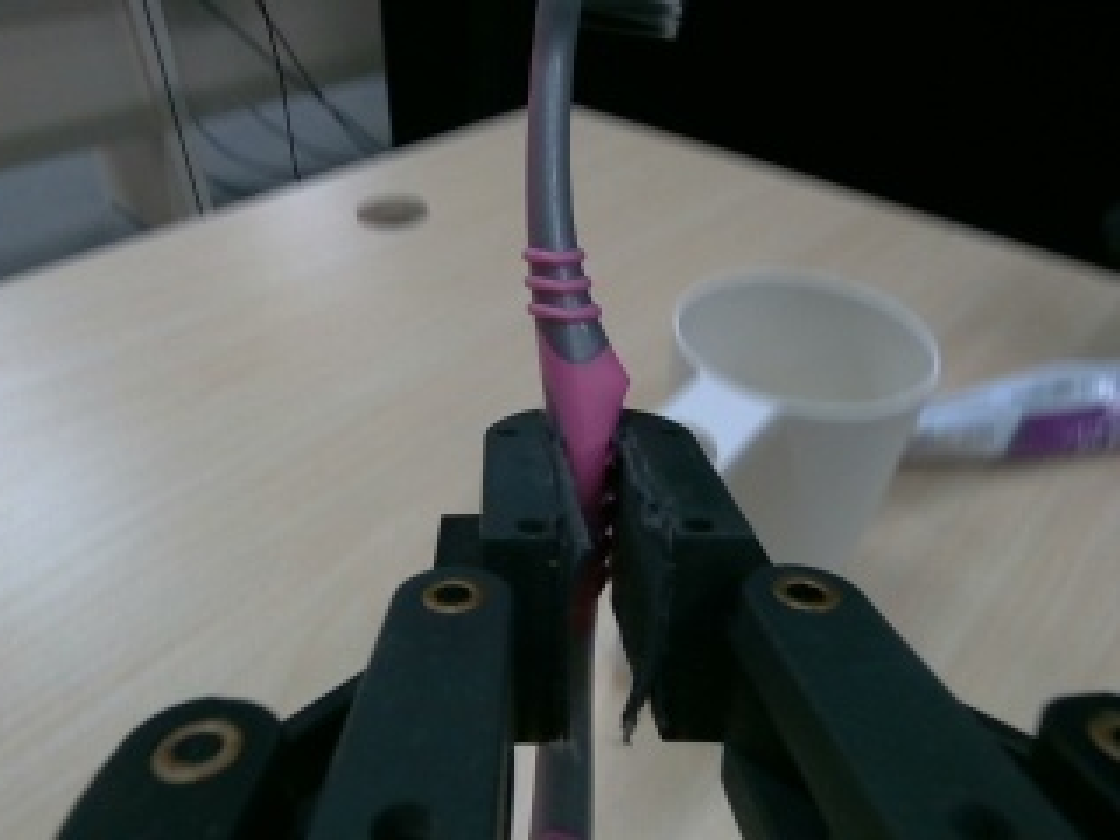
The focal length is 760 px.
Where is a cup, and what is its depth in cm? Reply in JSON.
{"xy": [806, 358], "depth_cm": 26.1}
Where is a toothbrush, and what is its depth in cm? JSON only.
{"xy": [586, 379], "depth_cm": 9.7}
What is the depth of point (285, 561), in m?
0.278
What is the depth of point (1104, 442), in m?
0.322
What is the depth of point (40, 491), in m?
0.304
